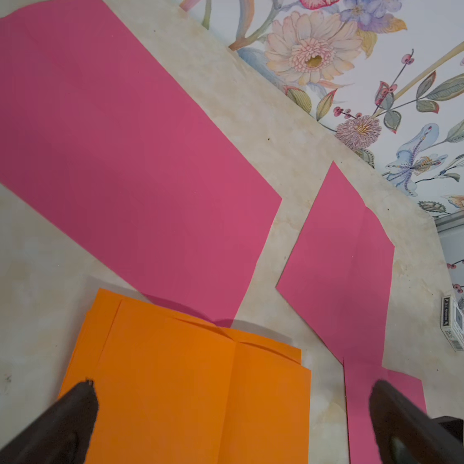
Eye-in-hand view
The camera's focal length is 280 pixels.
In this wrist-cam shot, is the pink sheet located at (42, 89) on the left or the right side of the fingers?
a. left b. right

a

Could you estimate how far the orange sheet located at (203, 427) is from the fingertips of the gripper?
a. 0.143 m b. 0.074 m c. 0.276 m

a

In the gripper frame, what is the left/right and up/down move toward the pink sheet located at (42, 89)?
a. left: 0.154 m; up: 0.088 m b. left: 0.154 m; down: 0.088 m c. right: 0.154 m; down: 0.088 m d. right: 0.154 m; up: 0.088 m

a

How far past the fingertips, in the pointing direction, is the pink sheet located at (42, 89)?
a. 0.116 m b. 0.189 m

b

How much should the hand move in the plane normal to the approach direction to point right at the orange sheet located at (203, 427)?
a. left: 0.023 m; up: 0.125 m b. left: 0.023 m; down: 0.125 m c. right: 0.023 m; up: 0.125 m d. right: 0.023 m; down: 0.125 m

b

